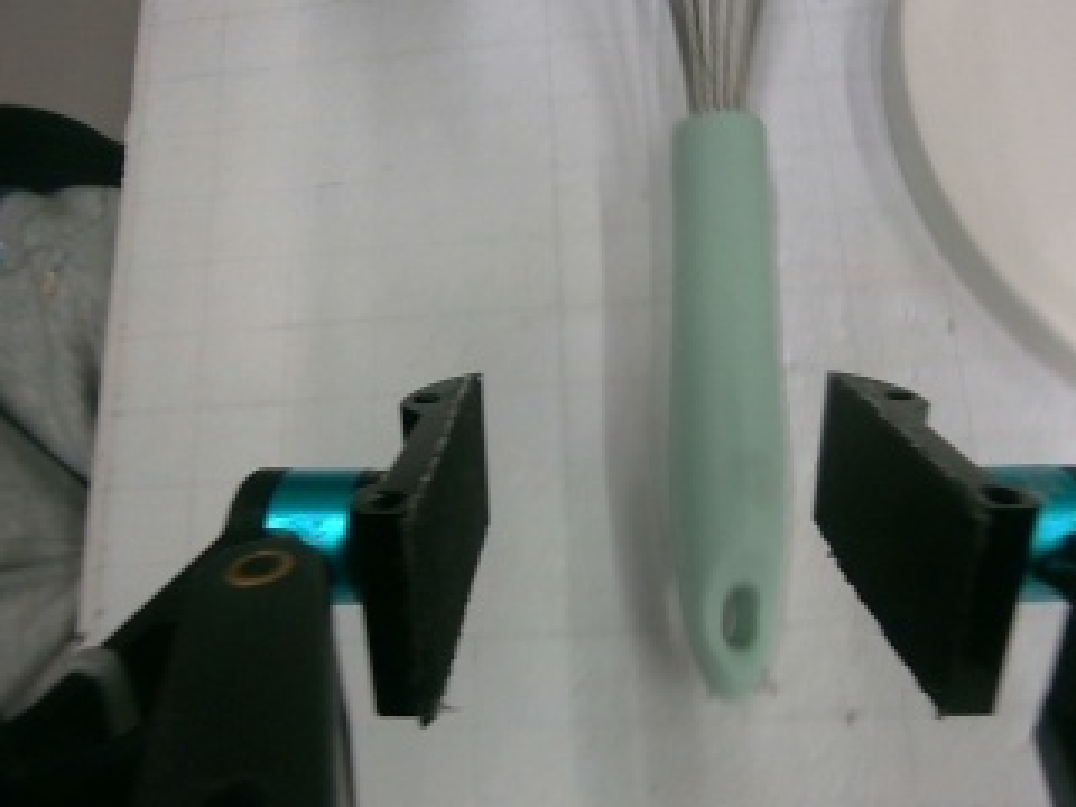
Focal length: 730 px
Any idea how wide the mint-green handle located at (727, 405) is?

The mint-green handle located at (727, 405): about 24mm.

